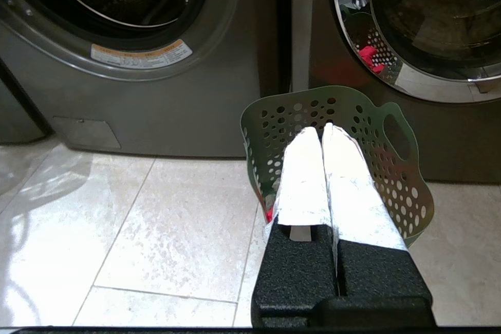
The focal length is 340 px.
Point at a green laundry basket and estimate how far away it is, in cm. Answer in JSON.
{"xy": [277, 114], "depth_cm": 72.9}
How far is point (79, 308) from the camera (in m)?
0.699
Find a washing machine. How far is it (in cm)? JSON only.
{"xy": [135, 44], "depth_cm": 74.1}
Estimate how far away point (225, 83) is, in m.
0.770
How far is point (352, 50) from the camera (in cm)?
65.6
